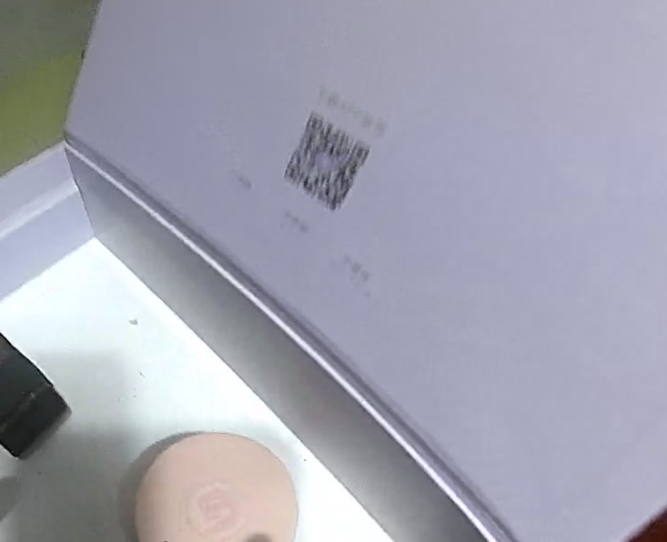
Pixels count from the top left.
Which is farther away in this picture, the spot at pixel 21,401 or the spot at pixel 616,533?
spot at pixel 21,401
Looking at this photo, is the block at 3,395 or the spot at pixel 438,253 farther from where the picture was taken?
block at 3,395
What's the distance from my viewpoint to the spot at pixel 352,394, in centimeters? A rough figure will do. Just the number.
15
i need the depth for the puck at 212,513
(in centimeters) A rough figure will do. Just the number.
15
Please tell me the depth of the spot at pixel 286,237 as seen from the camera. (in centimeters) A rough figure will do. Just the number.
15
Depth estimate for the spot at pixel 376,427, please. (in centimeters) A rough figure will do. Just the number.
15
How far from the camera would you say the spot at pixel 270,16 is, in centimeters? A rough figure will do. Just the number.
14
